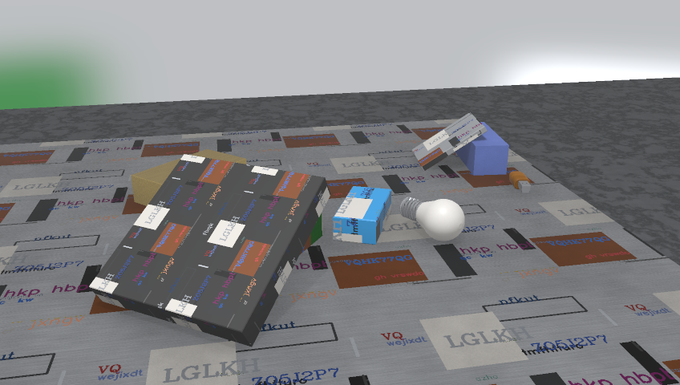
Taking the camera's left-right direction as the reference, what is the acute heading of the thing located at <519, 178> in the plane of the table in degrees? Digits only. 90
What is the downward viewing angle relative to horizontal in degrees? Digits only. 22
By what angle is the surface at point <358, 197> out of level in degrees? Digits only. 0
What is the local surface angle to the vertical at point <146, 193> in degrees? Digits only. 0
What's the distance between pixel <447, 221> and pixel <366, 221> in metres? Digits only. 0.058
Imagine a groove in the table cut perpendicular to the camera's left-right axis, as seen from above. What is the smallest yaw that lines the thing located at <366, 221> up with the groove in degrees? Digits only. 14
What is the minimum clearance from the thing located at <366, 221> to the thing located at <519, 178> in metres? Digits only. 0.124
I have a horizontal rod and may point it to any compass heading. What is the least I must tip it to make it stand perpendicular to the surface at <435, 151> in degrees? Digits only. 57
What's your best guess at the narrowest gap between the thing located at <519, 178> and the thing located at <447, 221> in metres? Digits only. 0.108
